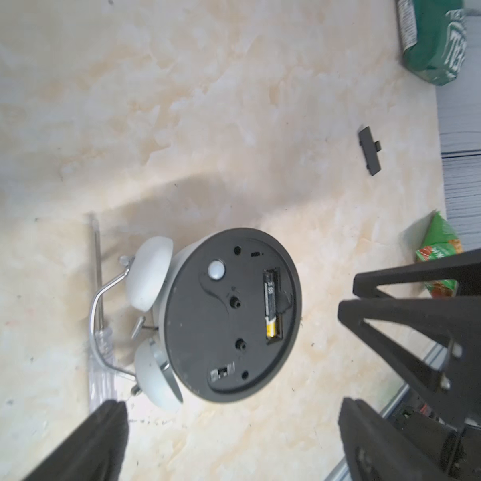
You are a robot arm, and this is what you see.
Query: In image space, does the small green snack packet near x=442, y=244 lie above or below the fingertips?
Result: Above.
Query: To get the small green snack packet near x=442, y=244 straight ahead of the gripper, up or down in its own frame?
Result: Down.
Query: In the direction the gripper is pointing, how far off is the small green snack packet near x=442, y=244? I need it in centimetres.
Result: Roughly 27.4 cm.
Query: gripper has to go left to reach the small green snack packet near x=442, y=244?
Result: No.
